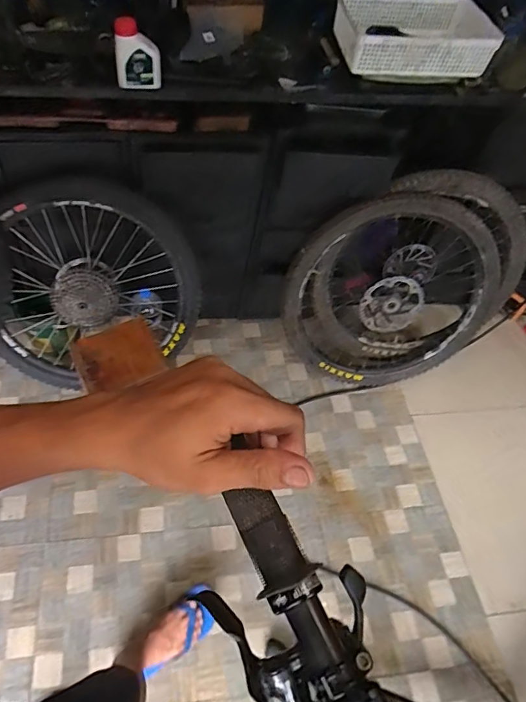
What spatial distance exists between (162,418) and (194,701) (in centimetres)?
116.6

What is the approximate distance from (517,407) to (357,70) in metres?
1.256

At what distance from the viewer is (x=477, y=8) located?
111.5 cm

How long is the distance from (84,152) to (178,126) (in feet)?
0.798

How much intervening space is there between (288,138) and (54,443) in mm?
1132

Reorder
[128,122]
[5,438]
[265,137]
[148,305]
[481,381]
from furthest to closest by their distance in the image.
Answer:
[481,381] → [148,305] → [265,137] → [128,122] → [5,438]

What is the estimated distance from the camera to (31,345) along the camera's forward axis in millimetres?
1420

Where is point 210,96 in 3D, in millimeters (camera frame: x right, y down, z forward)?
(-131, -614, 1085)

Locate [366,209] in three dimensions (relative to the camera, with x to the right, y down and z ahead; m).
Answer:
(0.282, -0.398, 1.320)

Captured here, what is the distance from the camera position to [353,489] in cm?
148.8

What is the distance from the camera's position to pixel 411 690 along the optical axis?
1257 millimetres

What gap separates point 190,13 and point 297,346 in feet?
3.230

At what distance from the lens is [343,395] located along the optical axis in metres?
1.642

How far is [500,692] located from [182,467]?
4.622 ft

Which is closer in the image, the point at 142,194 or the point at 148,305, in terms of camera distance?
the point at 142,194

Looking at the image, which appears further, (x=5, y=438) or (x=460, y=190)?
(x=460, y=190)

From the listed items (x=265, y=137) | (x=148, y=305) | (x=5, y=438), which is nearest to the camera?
(x=5, y=438)

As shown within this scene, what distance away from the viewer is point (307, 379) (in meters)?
1.633

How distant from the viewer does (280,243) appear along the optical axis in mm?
1455

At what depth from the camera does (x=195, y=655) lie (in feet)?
3.846

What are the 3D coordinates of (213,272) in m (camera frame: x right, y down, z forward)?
(-0.167, -0.258, 1.484)

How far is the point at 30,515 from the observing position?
49.76 inches

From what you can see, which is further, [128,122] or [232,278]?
[232,278]
